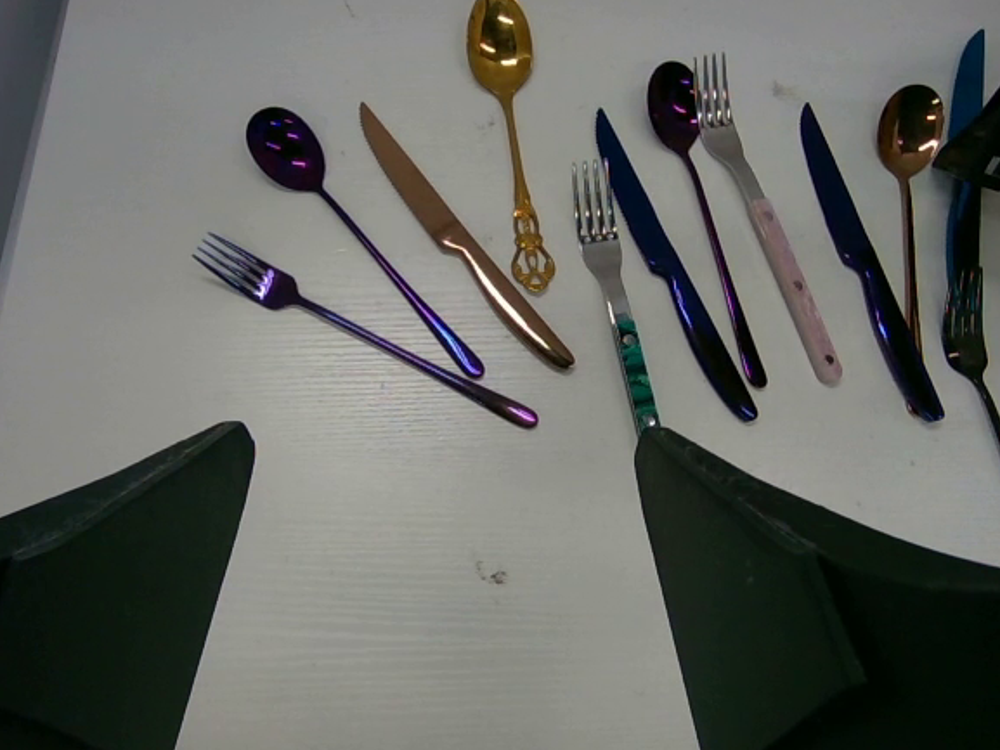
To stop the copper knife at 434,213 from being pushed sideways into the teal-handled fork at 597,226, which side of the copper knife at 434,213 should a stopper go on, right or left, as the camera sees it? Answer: Right.
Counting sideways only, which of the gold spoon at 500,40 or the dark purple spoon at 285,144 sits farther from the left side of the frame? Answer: The gold spoon.
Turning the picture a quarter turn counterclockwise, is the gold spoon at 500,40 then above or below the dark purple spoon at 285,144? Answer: Above.
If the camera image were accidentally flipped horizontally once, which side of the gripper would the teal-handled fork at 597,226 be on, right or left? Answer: Left.
